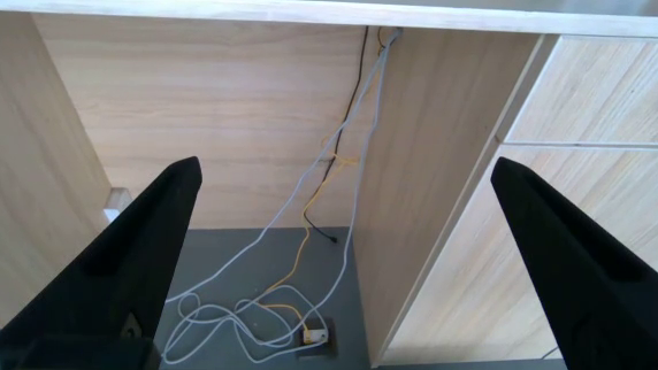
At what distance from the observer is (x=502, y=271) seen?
0.642m

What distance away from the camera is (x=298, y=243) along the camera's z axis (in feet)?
4.201

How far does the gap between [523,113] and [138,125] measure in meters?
0.912

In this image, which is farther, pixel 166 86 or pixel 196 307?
pixel 196 307

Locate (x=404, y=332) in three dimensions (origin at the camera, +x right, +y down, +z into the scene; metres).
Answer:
(0.160, 0.313, 0.825)

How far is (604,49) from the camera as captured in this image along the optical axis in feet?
1.157

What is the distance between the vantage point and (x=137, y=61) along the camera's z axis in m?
0.869

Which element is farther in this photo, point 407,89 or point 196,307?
point 196,307

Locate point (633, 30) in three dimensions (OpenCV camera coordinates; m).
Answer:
(0.262, -0.133, 0.341)

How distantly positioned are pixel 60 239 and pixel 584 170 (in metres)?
1.018

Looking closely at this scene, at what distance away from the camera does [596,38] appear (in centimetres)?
34.4

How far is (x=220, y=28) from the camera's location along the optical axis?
83.3cm

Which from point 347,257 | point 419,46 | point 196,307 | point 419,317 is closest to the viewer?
point 419,46

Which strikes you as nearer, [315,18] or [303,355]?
[315,18]

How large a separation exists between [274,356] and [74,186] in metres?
0.676

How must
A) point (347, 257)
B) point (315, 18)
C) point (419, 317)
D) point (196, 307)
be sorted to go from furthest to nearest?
point (347, 257)
point (196, 307)
point (419, 317)
point (315, 18)

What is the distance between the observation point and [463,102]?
20.82 inches

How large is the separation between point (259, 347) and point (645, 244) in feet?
2.965

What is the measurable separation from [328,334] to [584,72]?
941 millimetres

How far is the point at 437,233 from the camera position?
0.609 metres

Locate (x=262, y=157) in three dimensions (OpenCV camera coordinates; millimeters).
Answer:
(-186, -75, 1099)

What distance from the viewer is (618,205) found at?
52.5 cm

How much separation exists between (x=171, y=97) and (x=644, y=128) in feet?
2.945
